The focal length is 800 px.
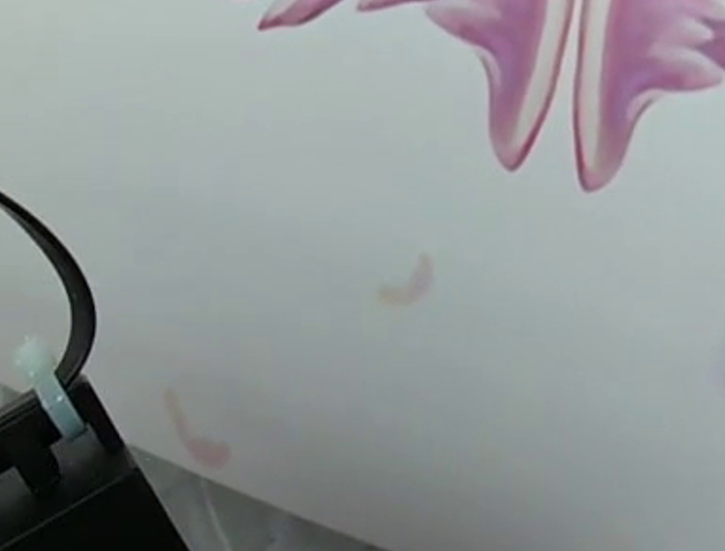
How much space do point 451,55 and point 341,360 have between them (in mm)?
187

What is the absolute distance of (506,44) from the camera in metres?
0.369

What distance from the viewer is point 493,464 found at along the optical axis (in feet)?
1.477

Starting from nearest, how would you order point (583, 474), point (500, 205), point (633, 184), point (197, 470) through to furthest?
point (633, 184) < point (500, 205) < point (583, 474) < point (197, 470)

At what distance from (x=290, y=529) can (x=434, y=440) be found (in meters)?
0.125

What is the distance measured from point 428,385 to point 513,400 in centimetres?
5.0

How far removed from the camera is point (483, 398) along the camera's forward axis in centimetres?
43.8

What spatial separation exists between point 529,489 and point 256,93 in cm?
27.1

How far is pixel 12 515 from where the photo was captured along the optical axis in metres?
0.113

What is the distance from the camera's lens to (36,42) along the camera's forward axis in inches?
18.71

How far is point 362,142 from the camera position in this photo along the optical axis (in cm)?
41.6

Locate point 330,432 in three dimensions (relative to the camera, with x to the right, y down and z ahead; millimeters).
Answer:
(-19, 96, 489)

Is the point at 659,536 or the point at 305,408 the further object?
the point at 305,408

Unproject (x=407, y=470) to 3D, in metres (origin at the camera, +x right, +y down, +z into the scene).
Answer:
(0.028, 0.117, 0.475)

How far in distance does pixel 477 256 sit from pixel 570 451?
0.122 meters

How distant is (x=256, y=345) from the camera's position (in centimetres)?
48.8

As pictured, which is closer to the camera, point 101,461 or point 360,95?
point 101,461

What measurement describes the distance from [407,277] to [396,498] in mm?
147

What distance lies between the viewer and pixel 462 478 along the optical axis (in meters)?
0.461

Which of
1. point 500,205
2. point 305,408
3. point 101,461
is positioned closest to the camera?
point 101,461

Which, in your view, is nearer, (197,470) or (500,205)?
(500,205)

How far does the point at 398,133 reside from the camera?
406mm

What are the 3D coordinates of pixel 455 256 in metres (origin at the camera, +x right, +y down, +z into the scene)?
(0.048, -0.010, 0.417)
